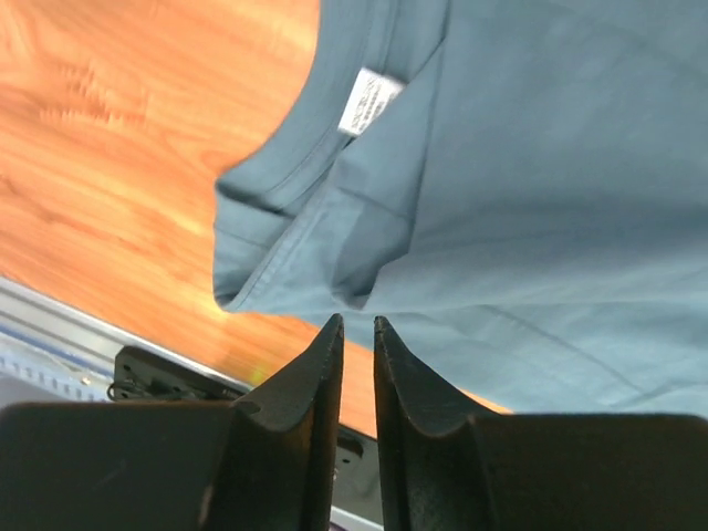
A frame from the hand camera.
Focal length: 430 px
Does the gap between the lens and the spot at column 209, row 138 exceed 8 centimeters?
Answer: yes
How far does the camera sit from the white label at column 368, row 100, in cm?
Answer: 17.2 centimeters
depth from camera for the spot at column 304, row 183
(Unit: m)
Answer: 0.204 meters
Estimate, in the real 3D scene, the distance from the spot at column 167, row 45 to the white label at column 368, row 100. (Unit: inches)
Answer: 3.6 inches
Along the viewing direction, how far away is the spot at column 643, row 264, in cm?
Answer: 17.6 centimeters
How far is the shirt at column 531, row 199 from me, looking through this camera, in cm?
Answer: 18.4 centimeters
